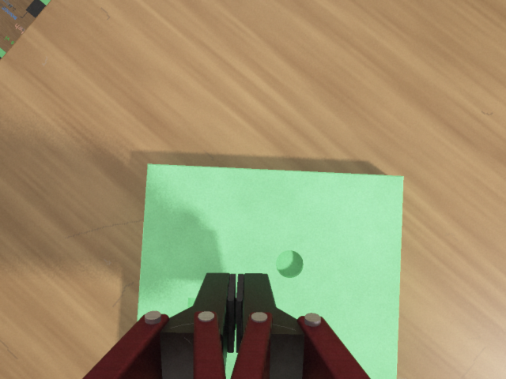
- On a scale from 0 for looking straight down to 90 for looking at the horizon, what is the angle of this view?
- 5°.
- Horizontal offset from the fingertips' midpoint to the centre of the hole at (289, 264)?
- 2.2 centimeters.
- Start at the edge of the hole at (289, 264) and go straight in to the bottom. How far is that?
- 0.5 centimeters.
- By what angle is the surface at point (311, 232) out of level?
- 0°.
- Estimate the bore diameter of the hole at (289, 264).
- 1.2 centimeters.
